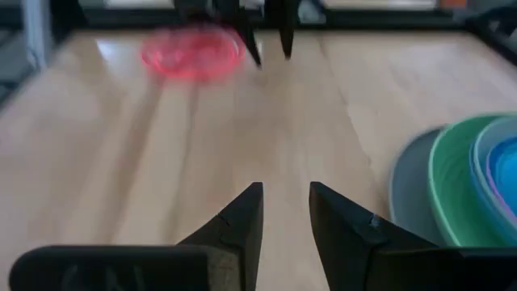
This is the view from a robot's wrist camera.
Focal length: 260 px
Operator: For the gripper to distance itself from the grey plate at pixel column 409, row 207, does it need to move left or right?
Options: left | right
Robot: left
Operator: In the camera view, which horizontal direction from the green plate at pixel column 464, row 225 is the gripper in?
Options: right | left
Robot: left
